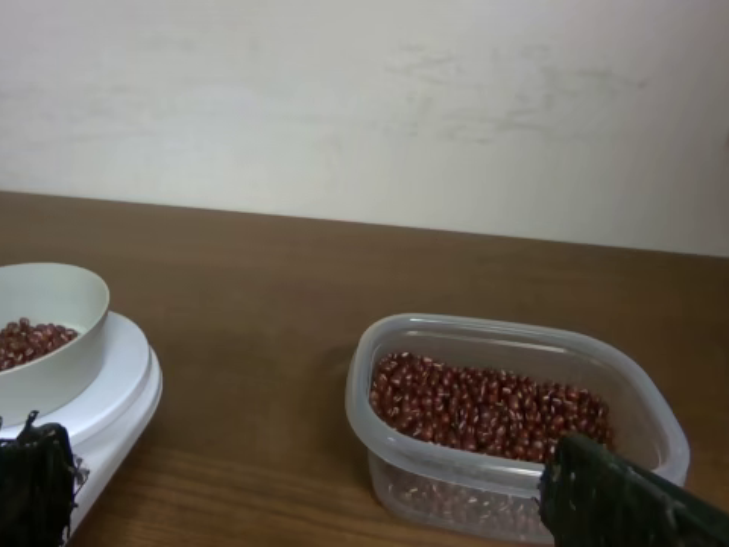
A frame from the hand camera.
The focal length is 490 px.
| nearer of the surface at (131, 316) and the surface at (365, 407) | the surface at (365, 407) |
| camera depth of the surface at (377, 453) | 23.0 cm |
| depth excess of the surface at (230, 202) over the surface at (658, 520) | 56.6 cm |
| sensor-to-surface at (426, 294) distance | 48.9 cm |
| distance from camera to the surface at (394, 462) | 22.6 cm |
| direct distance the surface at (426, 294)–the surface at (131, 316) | 27.5 cm |
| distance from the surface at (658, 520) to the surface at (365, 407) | 18.3 cm |
